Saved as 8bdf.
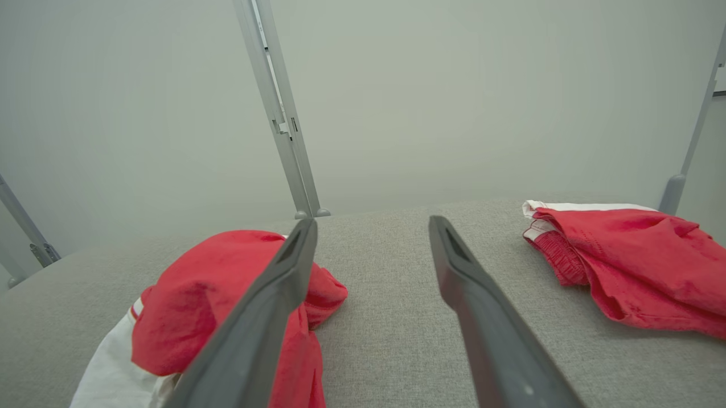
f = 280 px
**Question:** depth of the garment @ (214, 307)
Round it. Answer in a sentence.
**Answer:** The z-distance from the camera to the garment @ (214, 307) is 7 inches.

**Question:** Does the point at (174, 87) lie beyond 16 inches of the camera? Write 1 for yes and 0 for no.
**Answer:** 1

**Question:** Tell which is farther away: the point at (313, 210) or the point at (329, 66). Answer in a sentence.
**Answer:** Of the point at (313, 210) and the point at (329, 66), the one farther from the camera is the point at (313, 210).

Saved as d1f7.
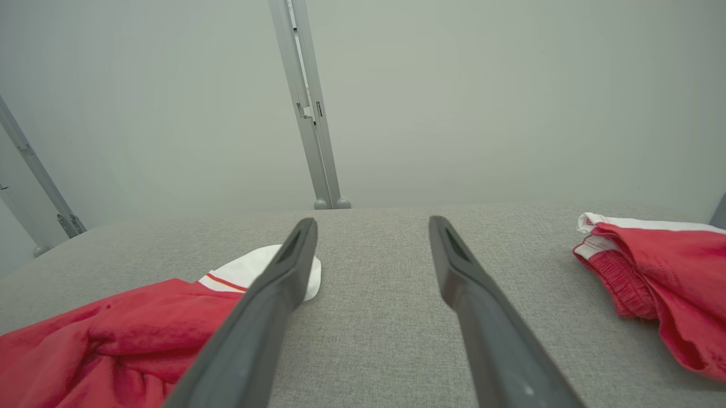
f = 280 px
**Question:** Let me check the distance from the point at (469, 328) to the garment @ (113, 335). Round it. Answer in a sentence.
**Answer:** The distance from the point at (469, 328) to the garment @ (113, 335) is 9 inches.

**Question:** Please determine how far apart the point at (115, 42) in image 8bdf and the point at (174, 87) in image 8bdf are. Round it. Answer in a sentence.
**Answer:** The distance of the point at (115, 42) in image 8bdf from the point at (174, 87) in image 8bdf is about 7 inches.

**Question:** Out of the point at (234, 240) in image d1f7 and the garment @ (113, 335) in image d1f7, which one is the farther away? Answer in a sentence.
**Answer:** Looking at the point at (234, 240) in image d1f7 and the garment @ (113, 335) in image d1f7, the one further back is the point at (234, 240) in image d1f7.

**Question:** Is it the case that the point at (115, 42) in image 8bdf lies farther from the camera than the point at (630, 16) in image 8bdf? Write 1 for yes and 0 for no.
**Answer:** 1

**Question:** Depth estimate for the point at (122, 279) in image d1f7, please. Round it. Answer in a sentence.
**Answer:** From where the picture was taken, the point at (122, 279) in image d1f7 is about 14 inches away.

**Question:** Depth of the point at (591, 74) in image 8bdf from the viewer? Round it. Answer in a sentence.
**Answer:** The distance between the lens and the point at (591, 74) in image 8bdf is 24 inches.

